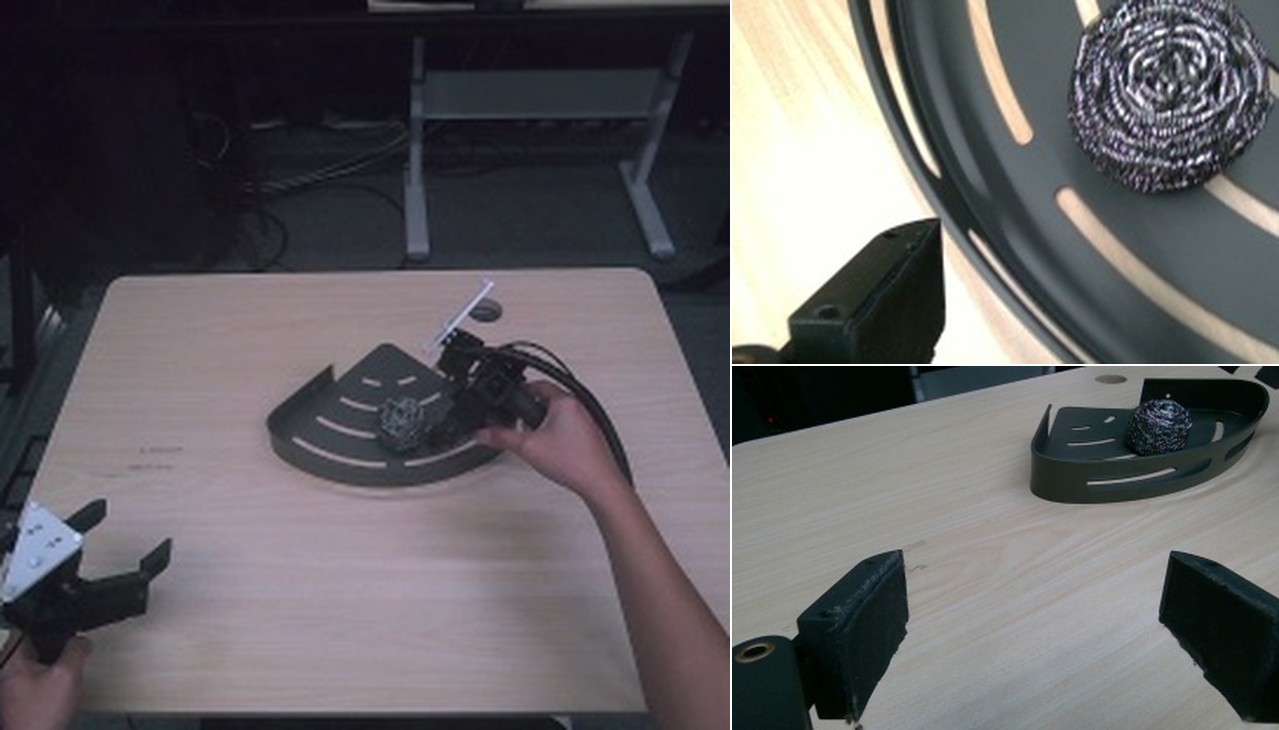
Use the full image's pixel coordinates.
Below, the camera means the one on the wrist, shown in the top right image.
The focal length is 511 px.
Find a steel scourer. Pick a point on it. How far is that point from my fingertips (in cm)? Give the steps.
Where the fingertips would meet: at (1113, 250), depth ~ 11.2 cm
Steel scourer: at (1170, 81), depth ~ 13.6 cm
Forward = object depth - fingertip depth = 13.6 - 11.2 = 2.4 cm
Right of the fingertips ~ 1.7 cm
Down from the fingertips ~ -4.3 cm
Distance = sqrt(forward**2 + right**2 + down**2) = sqrt(2.4**2 + 1.7**2 + (-4.3)**2) = 5.2 cm
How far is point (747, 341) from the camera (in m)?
0.18
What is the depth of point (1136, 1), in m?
0.14
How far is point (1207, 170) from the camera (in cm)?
14.2
